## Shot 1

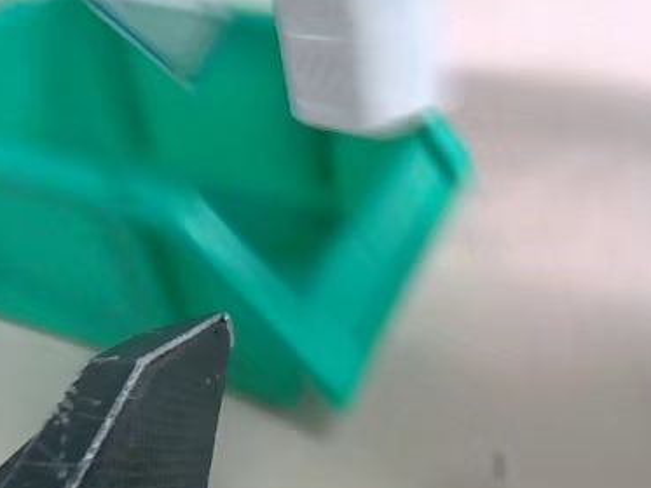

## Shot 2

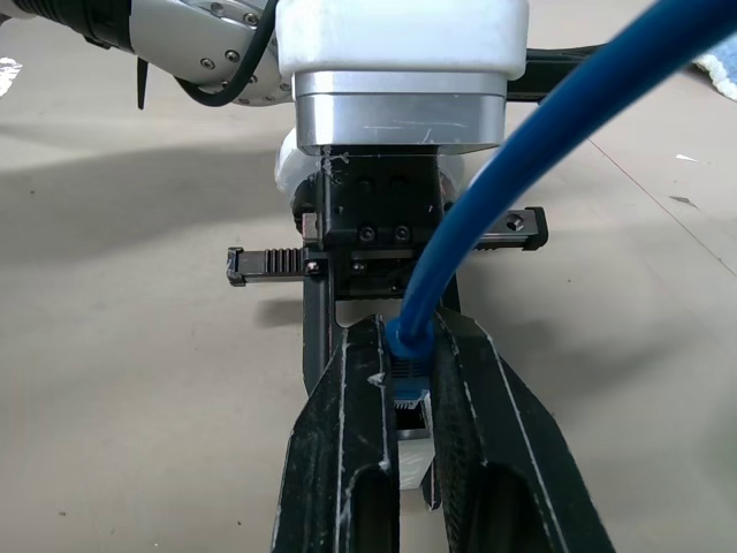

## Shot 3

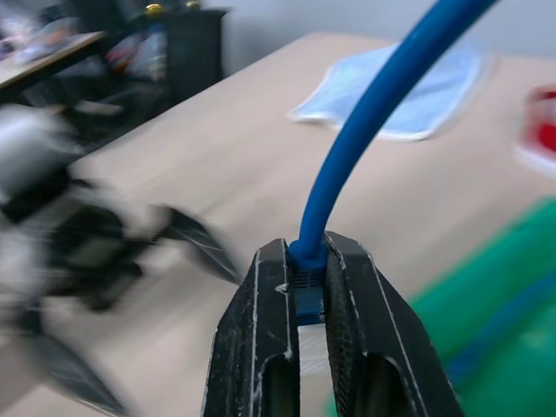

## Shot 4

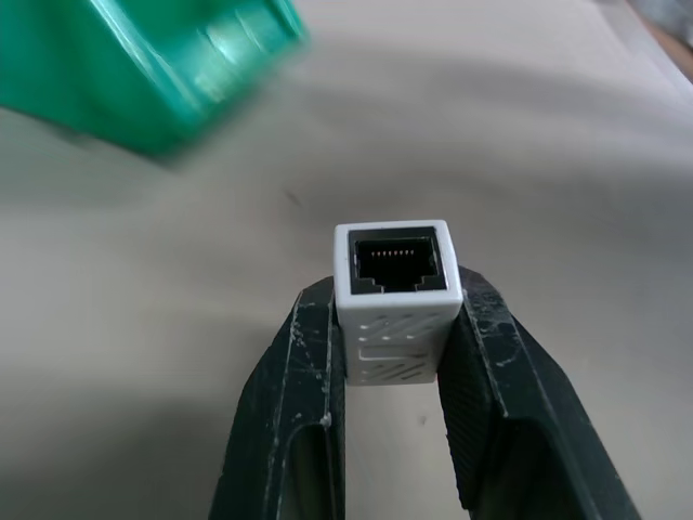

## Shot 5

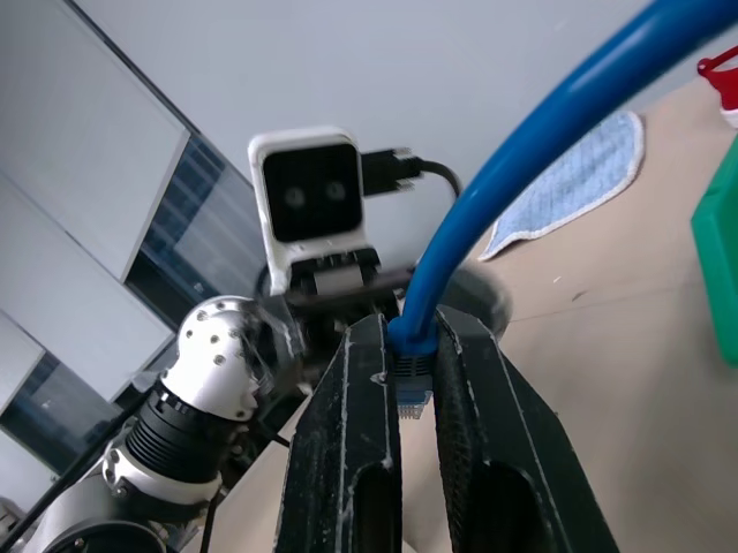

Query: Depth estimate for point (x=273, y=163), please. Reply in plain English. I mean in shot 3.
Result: The camera is separated from point (x=273, y=163) by 18 inches.
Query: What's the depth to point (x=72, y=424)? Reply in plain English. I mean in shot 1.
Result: Point (x=72, y=424) sits 3 inches from the camera.
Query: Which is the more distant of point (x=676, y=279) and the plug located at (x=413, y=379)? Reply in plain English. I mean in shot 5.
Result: In terms of distance to the camera, between point (x=676, y=279) and the plug located at (x=413, y=379) the larger belongs to point (x=676, y=279).
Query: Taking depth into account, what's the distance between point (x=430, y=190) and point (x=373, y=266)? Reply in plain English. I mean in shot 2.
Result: A string stretched from point (x=430, y=190) to point (x=373, y=266) would measure 1 inch.
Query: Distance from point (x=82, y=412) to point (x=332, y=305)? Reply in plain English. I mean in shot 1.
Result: The distance of point (x=332, y=305) from point (x=82, y=412) is about 5 inches.
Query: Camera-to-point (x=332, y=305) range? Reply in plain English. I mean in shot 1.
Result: The z-distance from the camera to point (x=332, y=305) is 8 inches.
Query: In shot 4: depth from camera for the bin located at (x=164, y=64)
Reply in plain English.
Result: Looking through the camera, the bin located at (x=164, y=64) is about 6 inches away.
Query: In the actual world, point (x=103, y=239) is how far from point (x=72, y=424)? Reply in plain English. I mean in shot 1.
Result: The straight-line distance between point (x=103, y=239) and point (x=72, y=424) is 5 inches.
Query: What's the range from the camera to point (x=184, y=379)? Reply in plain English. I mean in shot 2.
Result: The distance between the lens and point (x=184, y=379) is 6 inches.
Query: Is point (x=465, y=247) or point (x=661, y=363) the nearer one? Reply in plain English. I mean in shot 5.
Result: Between point (x=465, y=247) and point (x=661, y=363), the one closer to the camera is point (x=465, y=247).
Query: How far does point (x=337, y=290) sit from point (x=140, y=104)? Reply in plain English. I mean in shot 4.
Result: The vector from point (x=140, y=104) to point (x=337, y=290) has a length of 5 inches.
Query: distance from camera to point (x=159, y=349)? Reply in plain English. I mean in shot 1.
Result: The camera depth at point (x=159, y=349) is 3 inches.
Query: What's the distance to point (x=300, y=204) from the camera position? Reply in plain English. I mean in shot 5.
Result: Relative to the camera, point (x=300, y=204) sits at a depth of 8 inches.
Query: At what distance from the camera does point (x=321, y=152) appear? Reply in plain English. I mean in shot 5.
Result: The distance from the camera to point (x=321, y=152) is 7 inches.
